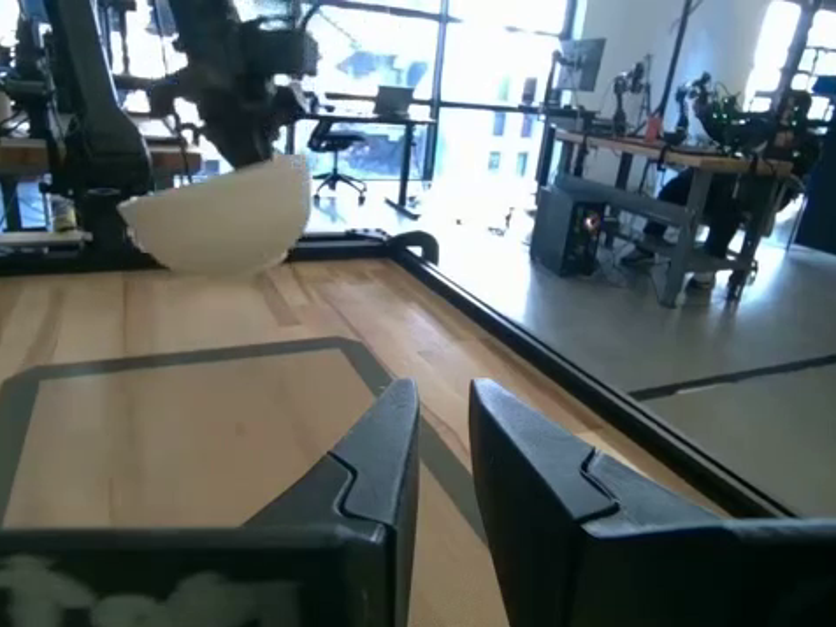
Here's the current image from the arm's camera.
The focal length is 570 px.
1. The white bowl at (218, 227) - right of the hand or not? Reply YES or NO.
NO
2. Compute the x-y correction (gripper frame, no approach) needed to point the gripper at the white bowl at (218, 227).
left by 137 mm / down by 29 mm
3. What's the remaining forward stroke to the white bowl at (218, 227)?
approximately 293 mm
